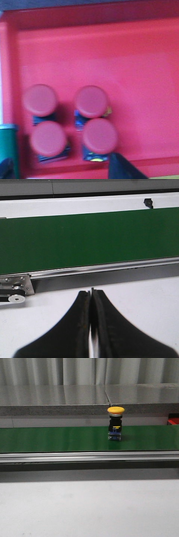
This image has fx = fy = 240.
From the wrist camera view, how far is the red tray at (149, 63) from the fingertips? Tell me briefly.
Answer: 0.302 m away.
